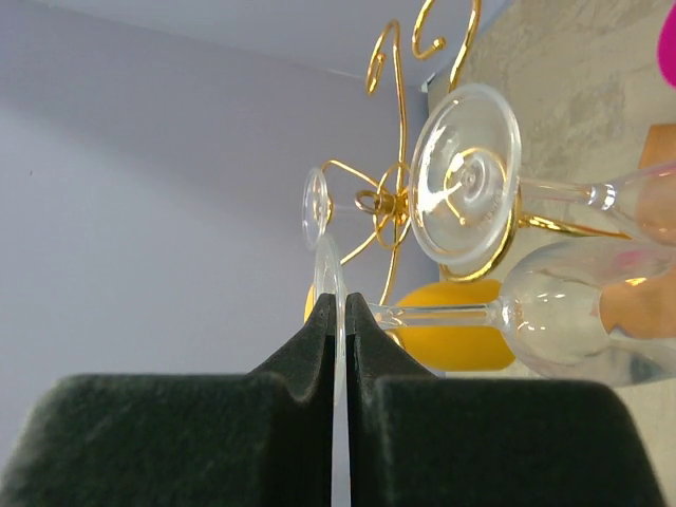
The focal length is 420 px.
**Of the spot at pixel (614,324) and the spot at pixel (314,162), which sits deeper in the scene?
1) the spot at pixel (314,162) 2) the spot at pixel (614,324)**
1

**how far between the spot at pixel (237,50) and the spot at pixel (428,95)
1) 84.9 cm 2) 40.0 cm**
2

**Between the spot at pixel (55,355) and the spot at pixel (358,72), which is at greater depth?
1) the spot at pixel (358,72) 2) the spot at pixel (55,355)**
1

